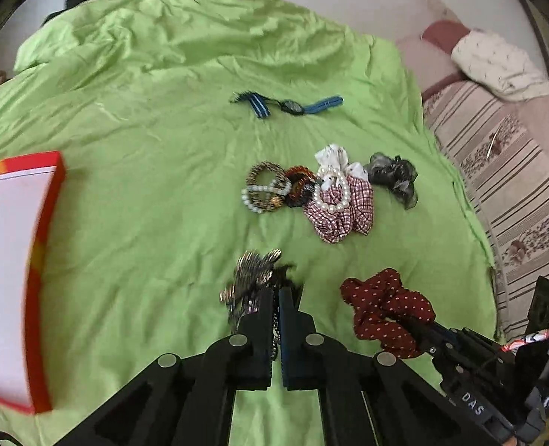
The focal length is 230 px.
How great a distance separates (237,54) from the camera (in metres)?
0.367

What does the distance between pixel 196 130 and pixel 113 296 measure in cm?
22.6

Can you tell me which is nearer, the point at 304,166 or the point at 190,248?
the point at 190,248

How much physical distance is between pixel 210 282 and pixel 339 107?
17.00 inches

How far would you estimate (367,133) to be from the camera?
42.4 centimetres

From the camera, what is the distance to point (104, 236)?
17.1 cm

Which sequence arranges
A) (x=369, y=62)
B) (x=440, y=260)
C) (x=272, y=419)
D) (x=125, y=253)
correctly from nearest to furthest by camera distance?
(x=272, y=419)
(x=125, y=253)
(x=440, y=260)
(x=369, y=62)

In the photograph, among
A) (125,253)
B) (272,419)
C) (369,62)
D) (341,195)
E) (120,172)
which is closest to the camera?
(272,419)

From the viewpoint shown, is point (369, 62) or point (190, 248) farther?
point (369, 62)

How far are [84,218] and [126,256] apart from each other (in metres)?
0.068

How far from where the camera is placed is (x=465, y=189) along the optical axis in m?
0.442

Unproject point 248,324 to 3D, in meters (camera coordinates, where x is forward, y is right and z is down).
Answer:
(0.092, -0.011, 0.043)

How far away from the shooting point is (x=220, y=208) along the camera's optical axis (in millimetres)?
229

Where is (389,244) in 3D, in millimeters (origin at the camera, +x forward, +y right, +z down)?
(286, 157, 28)

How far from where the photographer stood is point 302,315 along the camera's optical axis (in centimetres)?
9.7

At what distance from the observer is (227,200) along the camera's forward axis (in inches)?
9.33

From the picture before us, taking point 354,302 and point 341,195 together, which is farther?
point 341,195

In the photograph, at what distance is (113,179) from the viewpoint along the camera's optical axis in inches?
7.98

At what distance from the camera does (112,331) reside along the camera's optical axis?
0.133m

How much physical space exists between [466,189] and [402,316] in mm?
515

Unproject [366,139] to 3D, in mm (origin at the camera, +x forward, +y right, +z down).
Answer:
(413, 184, -170)

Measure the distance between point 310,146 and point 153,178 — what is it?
9.28 inches

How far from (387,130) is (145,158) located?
46.0 cm
